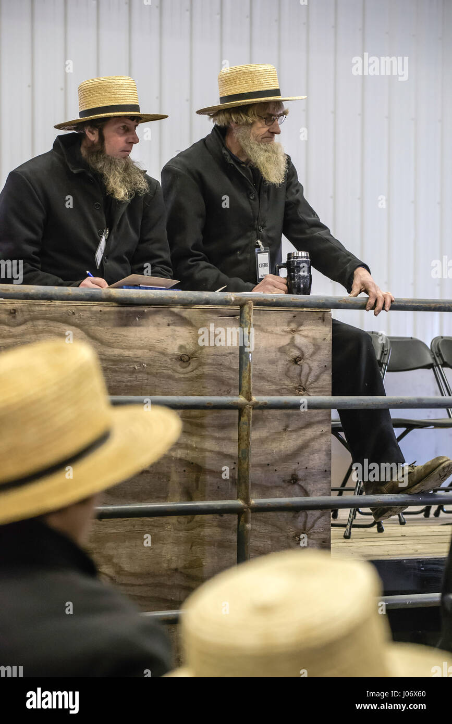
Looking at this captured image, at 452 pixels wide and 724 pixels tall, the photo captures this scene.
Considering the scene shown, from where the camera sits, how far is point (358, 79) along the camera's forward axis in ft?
33.2

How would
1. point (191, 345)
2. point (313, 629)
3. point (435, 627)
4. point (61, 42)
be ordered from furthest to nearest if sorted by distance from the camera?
point (61, 42), point (435, 627), point (191, 345), point (313, 629)

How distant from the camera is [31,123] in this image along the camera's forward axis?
8.92m

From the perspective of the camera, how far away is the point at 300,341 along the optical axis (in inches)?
173

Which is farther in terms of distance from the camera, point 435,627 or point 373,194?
point 373,194

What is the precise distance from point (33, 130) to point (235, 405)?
5.48 metres

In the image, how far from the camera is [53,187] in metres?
5.45

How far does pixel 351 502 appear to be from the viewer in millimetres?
3891

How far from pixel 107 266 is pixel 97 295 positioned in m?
1.93

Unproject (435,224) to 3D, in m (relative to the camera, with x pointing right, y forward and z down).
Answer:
(1.42, 10.44, -0.93)

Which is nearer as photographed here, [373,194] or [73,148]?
[73,148]

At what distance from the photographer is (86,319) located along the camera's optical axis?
3.98m

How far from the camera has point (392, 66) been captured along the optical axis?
10289 mm

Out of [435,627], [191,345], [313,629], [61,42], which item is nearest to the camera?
[313,629]

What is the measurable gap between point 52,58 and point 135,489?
5336mm

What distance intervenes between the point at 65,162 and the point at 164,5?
3.96 metres

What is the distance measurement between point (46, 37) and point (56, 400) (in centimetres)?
759

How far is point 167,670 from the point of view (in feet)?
4.51

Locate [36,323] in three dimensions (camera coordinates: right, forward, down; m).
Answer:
(-0.48, 3.87, -0.10)

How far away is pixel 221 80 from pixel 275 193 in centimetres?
51

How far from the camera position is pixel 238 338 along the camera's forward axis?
4133mm

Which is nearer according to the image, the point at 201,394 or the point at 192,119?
the point at 201,394
